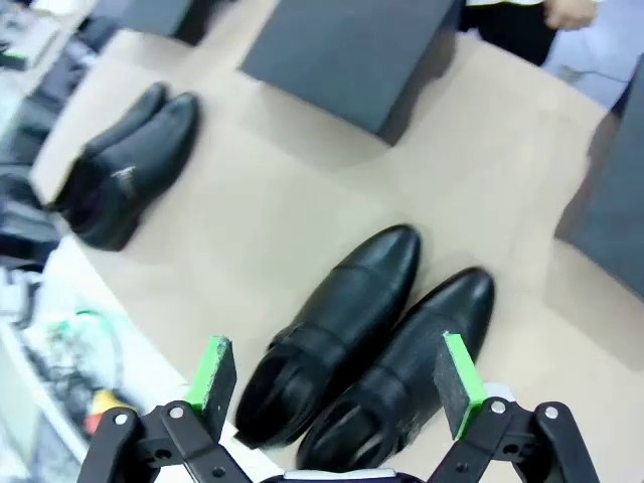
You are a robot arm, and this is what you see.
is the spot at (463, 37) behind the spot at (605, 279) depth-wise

Yes

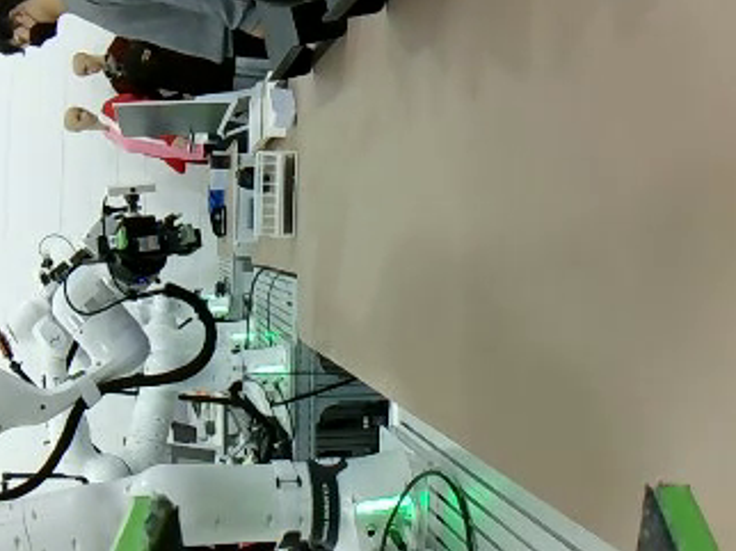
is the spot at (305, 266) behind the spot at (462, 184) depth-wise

Yes

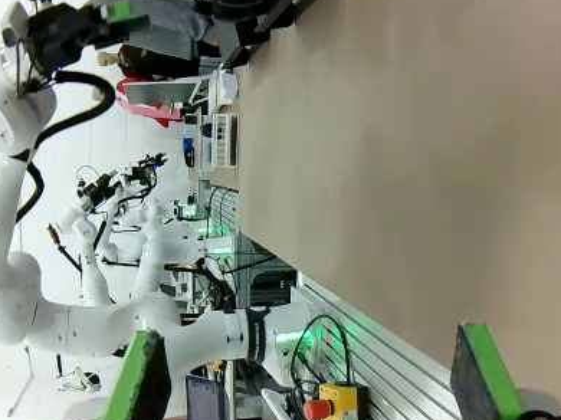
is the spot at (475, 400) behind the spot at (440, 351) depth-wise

No

